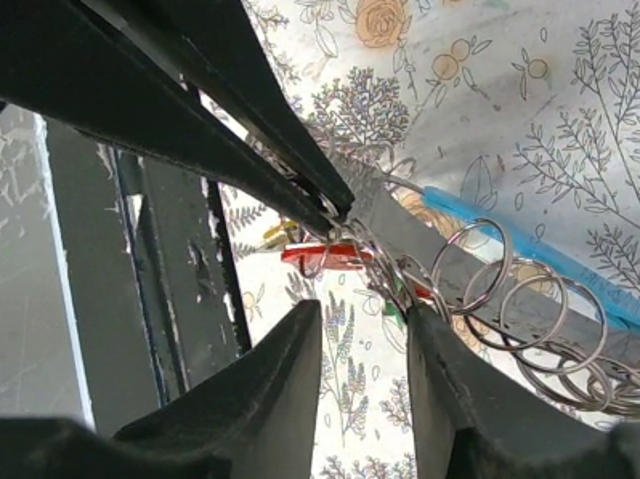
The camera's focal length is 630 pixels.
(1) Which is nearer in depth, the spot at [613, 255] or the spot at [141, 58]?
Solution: the spot at [141, 58]
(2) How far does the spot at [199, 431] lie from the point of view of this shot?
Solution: approximately 0.075 meters
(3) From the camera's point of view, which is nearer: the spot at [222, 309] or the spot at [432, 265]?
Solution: the spot at [432, 265]
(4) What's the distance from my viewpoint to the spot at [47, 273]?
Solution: approximately 0.418 meters
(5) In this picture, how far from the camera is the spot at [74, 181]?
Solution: approximately 0.406 meters
